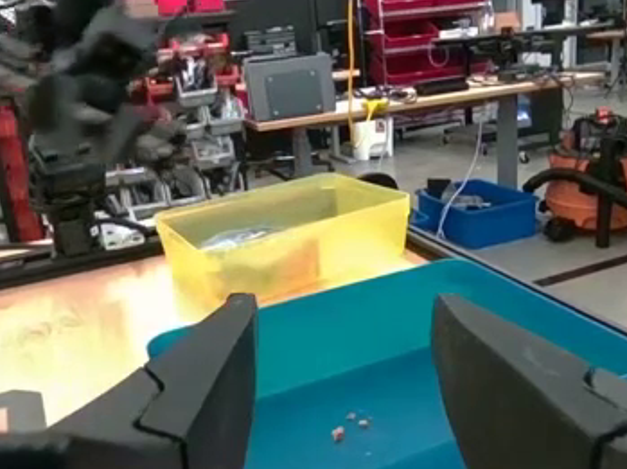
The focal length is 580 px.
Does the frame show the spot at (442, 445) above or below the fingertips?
below
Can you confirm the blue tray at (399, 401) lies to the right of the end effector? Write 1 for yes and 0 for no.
1
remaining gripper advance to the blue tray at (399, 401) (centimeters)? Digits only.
23.8
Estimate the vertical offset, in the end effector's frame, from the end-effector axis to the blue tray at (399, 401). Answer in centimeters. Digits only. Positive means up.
-20.7
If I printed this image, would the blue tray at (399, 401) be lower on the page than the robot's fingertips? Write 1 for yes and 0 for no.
1
